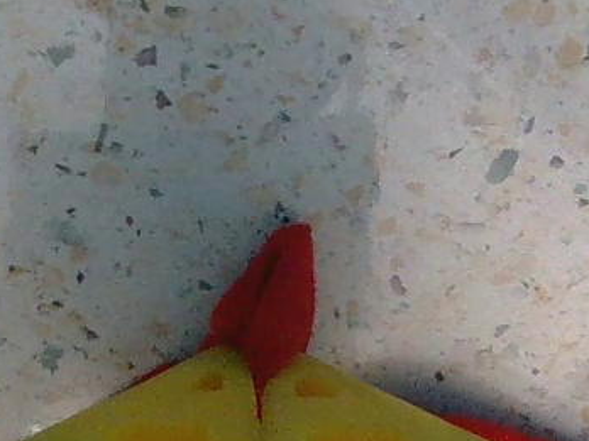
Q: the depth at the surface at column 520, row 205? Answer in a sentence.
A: It's about 9.6 cm away.
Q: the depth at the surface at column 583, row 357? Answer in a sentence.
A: It's about 10.7 cm away.
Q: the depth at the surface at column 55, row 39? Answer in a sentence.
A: It's about 7.9 cm away.
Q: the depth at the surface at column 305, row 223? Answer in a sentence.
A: It's about 9.2 cm away.
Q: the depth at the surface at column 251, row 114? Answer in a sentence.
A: It's about 8.6 cm away.
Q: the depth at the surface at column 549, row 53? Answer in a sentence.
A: It's about 8.9 cm away.
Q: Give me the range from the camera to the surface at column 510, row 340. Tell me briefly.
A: Roughly 10.4 cm.
